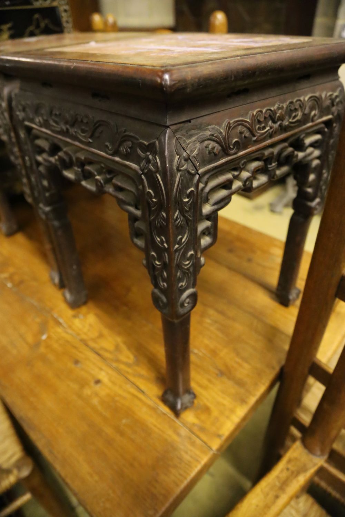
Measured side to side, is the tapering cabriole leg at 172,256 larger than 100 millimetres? nope
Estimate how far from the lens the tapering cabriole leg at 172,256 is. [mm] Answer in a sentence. Along the camera's viewing axis, the tapering cabriole leg at 172,256 is 567 millimetres out.
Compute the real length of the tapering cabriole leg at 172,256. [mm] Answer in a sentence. Lengthwise, the tapering cabriole leg at 172,256 comes in at around 350 millimetres.
